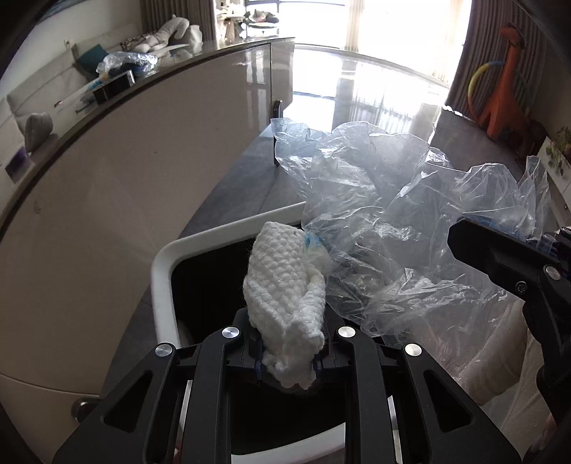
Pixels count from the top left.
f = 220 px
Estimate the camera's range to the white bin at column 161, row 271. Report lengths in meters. From the viewpoint of this photo, the white bin at column 161, row 271 is 0.160 m away.
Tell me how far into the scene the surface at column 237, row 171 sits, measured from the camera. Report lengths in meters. From the viewpoint of this photo, the surface at column 237, row 171 is 0.669 m away.
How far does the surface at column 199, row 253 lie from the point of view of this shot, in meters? The surface at column 199, row 253 is at a depth of 0.181 m.
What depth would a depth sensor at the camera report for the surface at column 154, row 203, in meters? The surface at column 154, row 203 lies at roughly 0.252 m from the camera.
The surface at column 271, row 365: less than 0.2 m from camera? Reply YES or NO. YES.
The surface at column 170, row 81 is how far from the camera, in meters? By my estimate, the surface at column 170, row 81 is 0.188 m from the camera.
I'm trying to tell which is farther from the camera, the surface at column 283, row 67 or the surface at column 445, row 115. From the camera's viewpoint, the farther of the surface at column 283, row 67 and the surface at column 445, row 115 is the surface at column 445, row 115.
